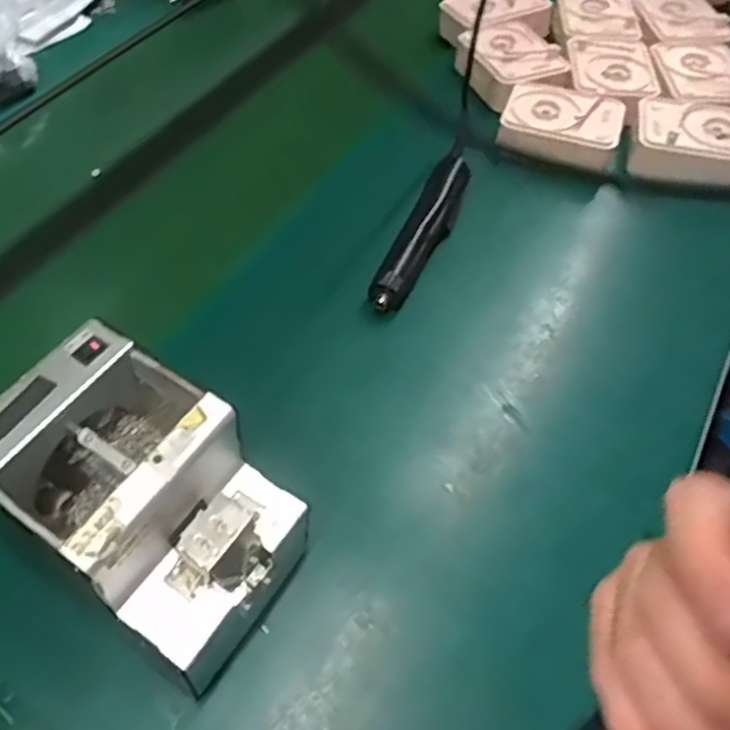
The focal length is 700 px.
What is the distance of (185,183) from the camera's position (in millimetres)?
773

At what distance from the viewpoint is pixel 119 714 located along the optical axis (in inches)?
17.65

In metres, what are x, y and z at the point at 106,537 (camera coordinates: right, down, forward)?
(-0.138, 0.092, 0.366)

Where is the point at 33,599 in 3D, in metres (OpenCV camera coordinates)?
(-0.235, 0.166, 0.484)

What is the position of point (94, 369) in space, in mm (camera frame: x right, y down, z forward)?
(-170, 2, 426)

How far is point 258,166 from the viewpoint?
742mm

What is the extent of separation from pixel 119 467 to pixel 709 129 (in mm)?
719

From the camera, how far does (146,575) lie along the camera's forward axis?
0.417 m

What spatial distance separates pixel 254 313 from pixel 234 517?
43.3cm

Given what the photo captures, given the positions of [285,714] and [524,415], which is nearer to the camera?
[285,714]

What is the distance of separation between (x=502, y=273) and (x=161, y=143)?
40.0cm

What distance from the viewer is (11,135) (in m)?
0.865

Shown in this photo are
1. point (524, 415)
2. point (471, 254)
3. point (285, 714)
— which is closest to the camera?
point (285, 714)

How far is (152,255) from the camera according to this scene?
31.99 inches

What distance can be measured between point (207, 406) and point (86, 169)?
108.1 cm

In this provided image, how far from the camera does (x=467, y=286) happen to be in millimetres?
721

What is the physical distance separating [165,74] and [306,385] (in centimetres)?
72.2

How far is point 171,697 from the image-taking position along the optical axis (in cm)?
45.7

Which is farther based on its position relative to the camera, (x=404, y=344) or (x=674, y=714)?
(x=404, y=344)

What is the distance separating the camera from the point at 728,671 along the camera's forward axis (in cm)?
21.0

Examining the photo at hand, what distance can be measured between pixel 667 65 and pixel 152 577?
0.817 meters

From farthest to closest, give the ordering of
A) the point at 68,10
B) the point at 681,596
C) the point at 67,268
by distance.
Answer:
the point at 68,10 > the point at 67,268 > the point at 681,596

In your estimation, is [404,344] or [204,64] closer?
[404,344]
